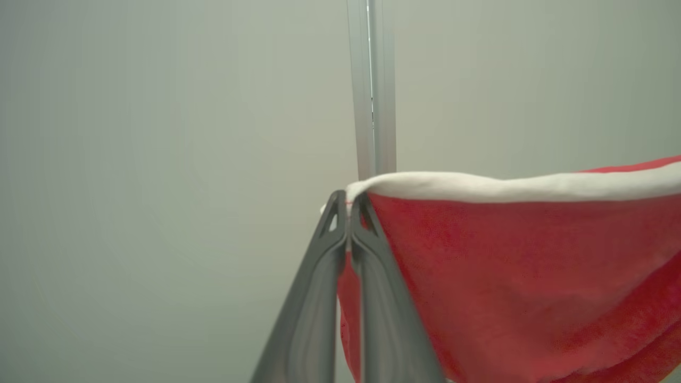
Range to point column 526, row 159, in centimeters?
I'd say 50.9 centimeters.
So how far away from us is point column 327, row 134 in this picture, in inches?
16.2 inches or so.
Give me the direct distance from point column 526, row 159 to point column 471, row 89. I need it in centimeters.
18.7 centimeters or so.
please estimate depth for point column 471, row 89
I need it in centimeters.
It's about 46.0 centimeters away.
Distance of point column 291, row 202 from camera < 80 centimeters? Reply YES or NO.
YES
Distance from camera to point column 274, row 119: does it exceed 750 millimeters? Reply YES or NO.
NO
